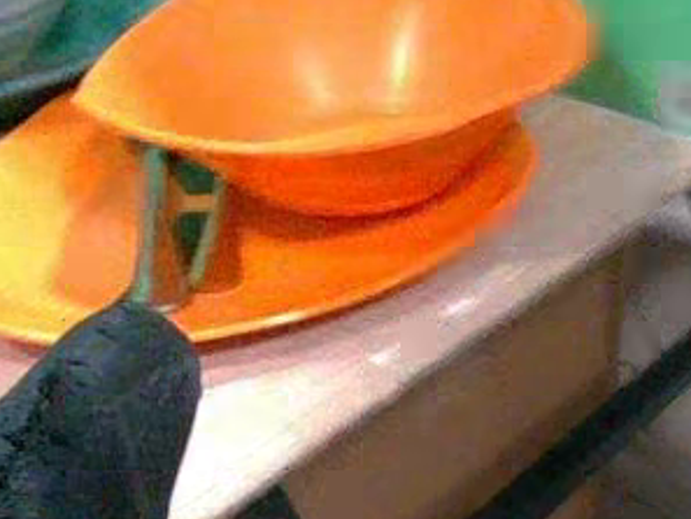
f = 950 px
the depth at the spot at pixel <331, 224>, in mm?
341 mm.
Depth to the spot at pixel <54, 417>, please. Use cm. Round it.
I'd estimate 8 cm.
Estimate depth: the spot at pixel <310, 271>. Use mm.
The depth is 316 mm.
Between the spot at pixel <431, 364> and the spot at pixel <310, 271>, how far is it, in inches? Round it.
Looks like 2 in.
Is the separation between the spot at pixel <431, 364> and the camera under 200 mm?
No.
